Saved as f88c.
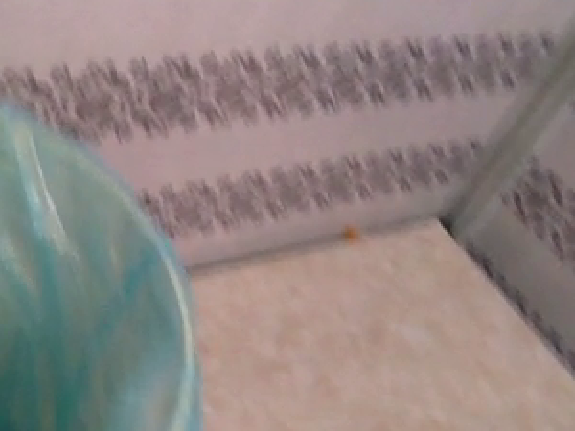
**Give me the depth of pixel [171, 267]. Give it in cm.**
31.5 centimeters

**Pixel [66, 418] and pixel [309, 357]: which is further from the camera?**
pixel [309, 357]

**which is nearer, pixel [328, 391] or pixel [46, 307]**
pixel [46, 307]

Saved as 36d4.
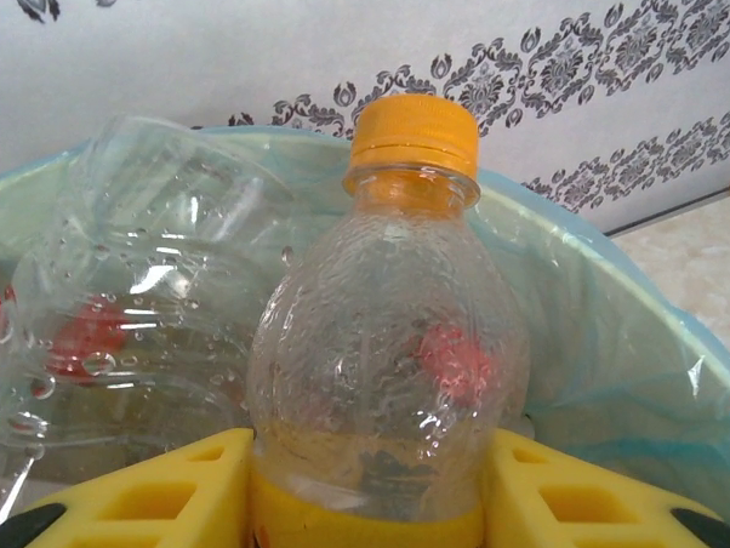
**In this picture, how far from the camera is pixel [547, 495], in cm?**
6.9 centimeters

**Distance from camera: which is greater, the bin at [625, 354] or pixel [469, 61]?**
pixel [469, 61]

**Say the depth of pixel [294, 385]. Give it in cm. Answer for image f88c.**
67.8 centimeters

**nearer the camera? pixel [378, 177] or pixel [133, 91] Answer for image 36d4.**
pixel [378, 177]

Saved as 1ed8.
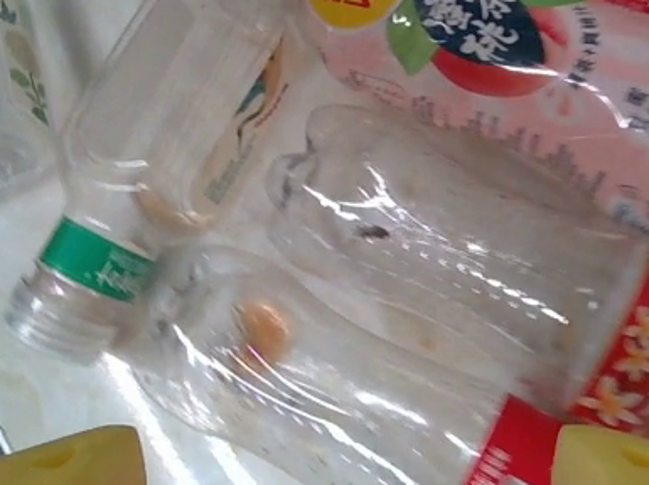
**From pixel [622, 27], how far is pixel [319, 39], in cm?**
10.3 centimeters

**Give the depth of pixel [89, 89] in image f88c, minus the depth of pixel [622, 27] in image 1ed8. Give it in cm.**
32.4 centimeters

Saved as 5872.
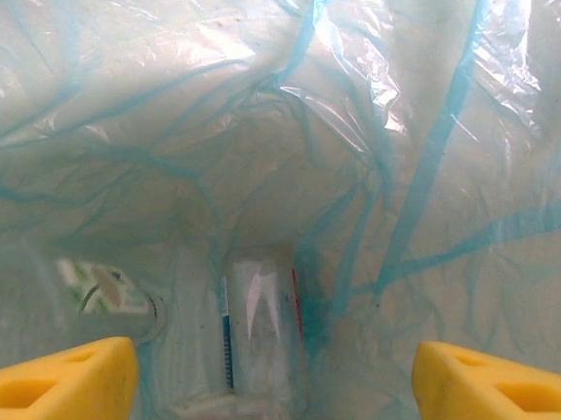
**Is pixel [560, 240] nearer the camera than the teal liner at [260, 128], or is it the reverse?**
pixel [560, 240]

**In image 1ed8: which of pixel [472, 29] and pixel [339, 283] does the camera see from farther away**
pixel [339, 283]

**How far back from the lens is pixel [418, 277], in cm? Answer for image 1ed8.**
25.0 centimeters

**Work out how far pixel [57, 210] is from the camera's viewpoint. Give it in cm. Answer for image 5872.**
20.4 centimeters

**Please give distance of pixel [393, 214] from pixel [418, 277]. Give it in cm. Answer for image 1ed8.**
2.8 centimeters

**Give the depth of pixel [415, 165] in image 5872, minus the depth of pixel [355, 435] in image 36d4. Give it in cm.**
8.2 centimeters

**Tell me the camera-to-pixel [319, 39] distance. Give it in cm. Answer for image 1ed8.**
23.8 centimeters

